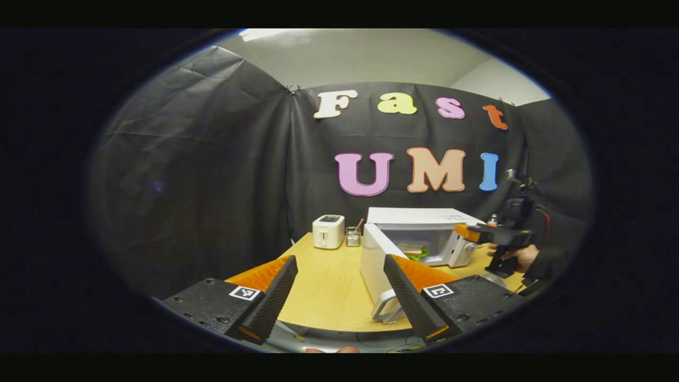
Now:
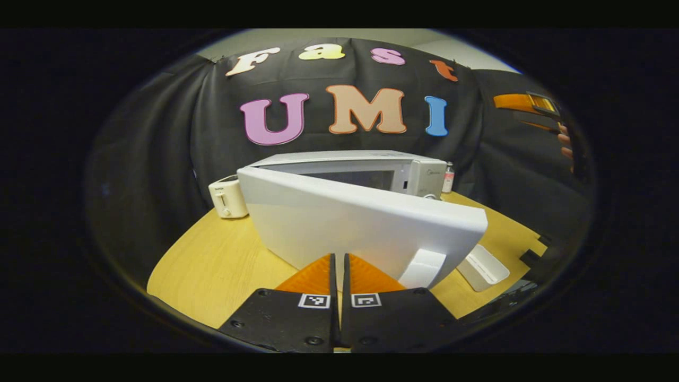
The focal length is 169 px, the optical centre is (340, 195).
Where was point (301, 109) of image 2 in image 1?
[386, 168]
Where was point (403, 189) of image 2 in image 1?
[456, 240]
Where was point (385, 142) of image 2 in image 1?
[447, 199]
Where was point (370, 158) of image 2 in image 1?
[444, 224]
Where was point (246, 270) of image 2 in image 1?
[351, 288]
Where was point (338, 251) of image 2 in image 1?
hidden
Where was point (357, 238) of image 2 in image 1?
hidden
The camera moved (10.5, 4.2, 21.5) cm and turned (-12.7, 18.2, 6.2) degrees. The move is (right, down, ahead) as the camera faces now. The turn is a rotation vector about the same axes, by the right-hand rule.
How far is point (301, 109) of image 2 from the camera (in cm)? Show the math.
Same point in image 1: (386, 168)
Lens distortion: too large to triangulate
Depth: about 59.2 cm
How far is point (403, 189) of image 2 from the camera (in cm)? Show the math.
Same point in image 1: (456, 240)
Lens distortion: too large to triangulate
Depth: about 33.6 cm
